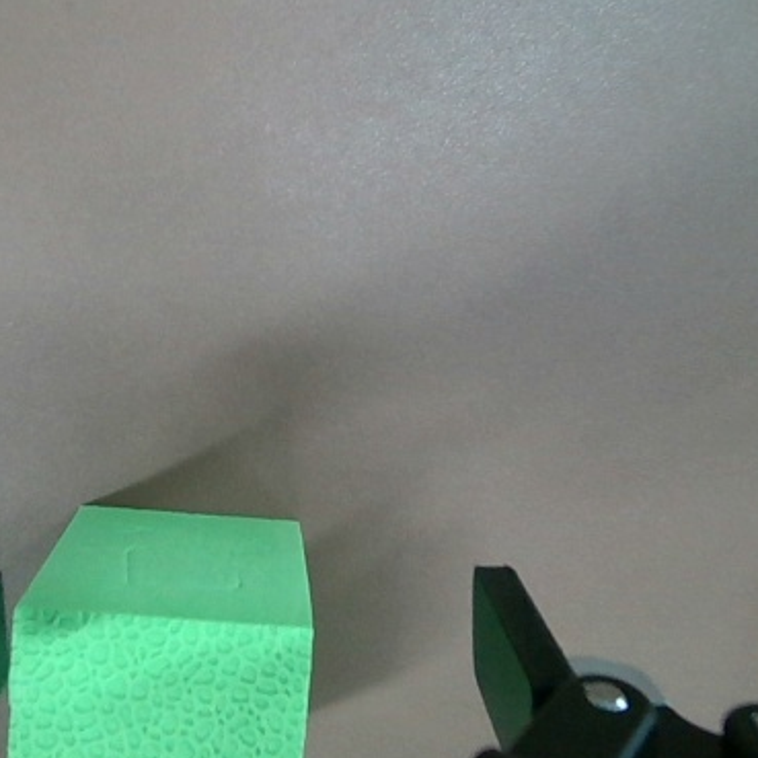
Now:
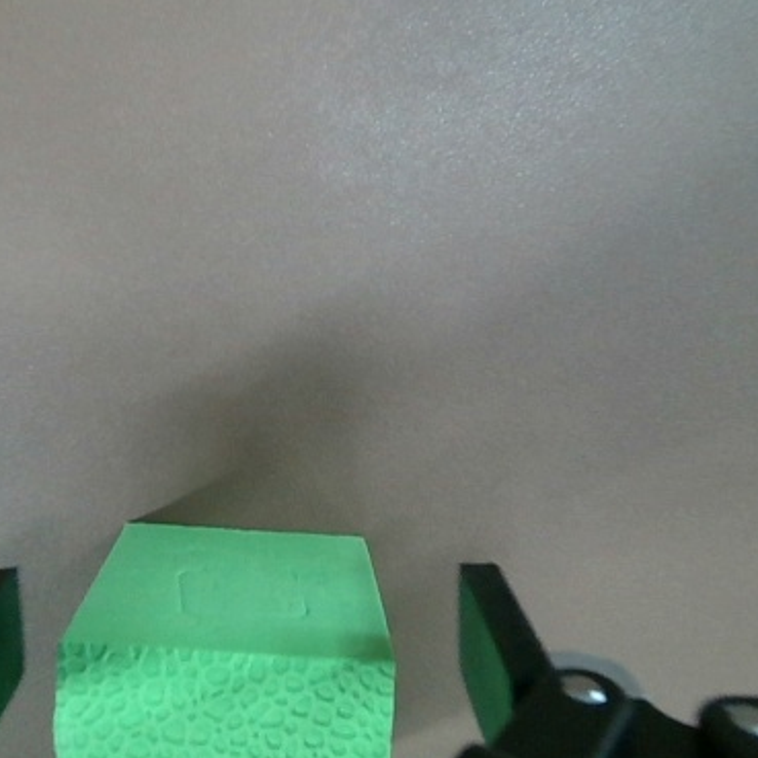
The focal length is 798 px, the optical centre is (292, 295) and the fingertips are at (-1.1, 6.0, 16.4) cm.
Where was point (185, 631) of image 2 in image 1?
[129, 600]
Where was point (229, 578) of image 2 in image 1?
[171, 555]
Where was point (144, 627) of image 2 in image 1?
[93, 596]
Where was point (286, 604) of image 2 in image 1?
[222, 578]
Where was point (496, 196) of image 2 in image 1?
[426, 213]
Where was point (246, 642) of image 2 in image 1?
[183, 610]
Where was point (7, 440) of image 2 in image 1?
out of view
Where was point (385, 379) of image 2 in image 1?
[321, 377]
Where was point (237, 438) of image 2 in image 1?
[186, 430]
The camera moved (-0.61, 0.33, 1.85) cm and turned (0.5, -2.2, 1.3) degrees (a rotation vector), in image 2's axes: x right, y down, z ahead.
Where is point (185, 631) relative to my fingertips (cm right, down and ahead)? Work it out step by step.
Same point in image 1: (129, 600)
Lens distortion: small
Corrected for the turn = (129, 600) rotated by (-0.5, 2.2, -1.3) degrees = (167, 609)
Shift in y = 609 - 631 = -22 px
Pixels from centre = 609 - 295 = 314 px
Depth = (focal length * move down - pixels from centre * move ahead) / shift = (798 * 0.33 - 314 * 1.85) / (-22) = (263.34 - 580.9) / (-22) = -317.56 / (-22) = 14.4 cm
Right of the camera = (x - centre x) * depth / focal length = (185 - 292) * 14.4 / 798 = -1.9 cm
Down from the camera = (y - centre y) * depth / focal length = (631 - 295) * 14.4 / 798 = 6.1 cm
Offset = (right, down, depth) - fingertips = (-1.9, 6.1, 14.4) - (-1.1, 6.0, 16.4) = (-0.8, 0.1, -2.0) cm
Would the fingertips close on that exact spot? yes
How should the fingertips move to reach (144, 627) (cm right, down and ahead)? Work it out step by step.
Same point in image 1: (93, 596)
Lens distortion: small
Corrected for the turn = (93, 596) rotated by (-0.5, 2.2, -1.3) degrees = (132, 605)
Shift in y = 605 - 627 = -22 px
Pixels from centre = 605 - 295 = 310 px
Depth = (focal length * move down - pixels from centre * move ahead) / shift = (798 * 0.33 - 310 * 1.85) / (-22) = (263.34 - 573.5) / (-22) = -310.16 / (-22) = 14.1 cm
Right of the camera = (x - centre x) * depth / focal length = (144 - 292) * 14.1 / 798 = -2.6 cm
Down from the camera = (y - centre y) * depth / focal length = (627 - 295) * 14.1 / 798 = 5.9 cm
Offset = (right, down, depth) - fingertips = (-2.6, 5.9, 14.1) - (-1.1, 6.0, 16.4) = (-1.5, -0.1, -2.3) cm
Would the fingertips close on that exact spot? yes
